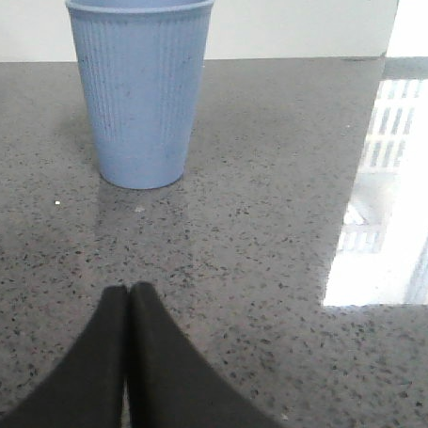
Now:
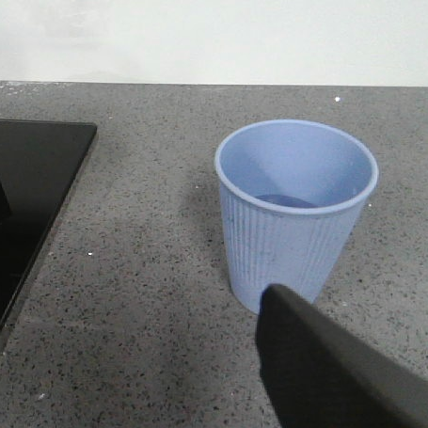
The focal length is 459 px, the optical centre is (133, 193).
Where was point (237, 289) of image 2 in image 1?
[104, 162]
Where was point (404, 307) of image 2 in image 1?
[265, 173]
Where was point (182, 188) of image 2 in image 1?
[56, 119]
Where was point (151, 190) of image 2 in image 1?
[24, 122]
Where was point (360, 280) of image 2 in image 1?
[225, 161]
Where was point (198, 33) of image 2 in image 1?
hidden
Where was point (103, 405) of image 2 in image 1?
out of view
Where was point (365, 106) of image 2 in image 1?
[227, 68]
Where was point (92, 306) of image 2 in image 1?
out of view
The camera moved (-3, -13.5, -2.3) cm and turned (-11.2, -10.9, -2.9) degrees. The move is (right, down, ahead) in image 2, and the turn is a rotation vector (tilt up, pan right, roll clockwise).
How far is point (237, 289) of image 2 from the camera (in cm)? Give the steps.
In image 1: (104, 162)
Lens distortion: small
With the camera's turn undone = (104, 162) rotated by (11.2, 10.9, 2.9) degrees = (196, 69)
Parallax in y = 69 - 289 = -220 px
Pixels from centre = 69 - 193 = -124 px
Depth = (focal length * move down - pixels from centre * move ahead) / parallax = (459 * (-13.5) - (-124) * (-2.3)) / (-220) = (-6196.5 - 285.2) / (-220) = -6481.7 / (-220) = 29.5 cm
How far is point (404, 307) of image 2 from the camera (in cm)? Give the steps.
In image 1: (265, 173)
Lens distortion: small
With the camera's turn undone = (265, 173) rotated by (11.2, 10.9, 2.9) degrees = (375, 86)
Parallax in y = 86 - 307 = -221 px
Pixels from centre = 86 - 193 = -107 px
Depth = (focal length * move down - pixels from centre * move ahead) / parallax = (459 * (-13.5) - (-107) * (-2.3)) / (-221) = (-6196.5 - 246.1) / (-221) = -6442.6 / (-221) = 29.2 cm
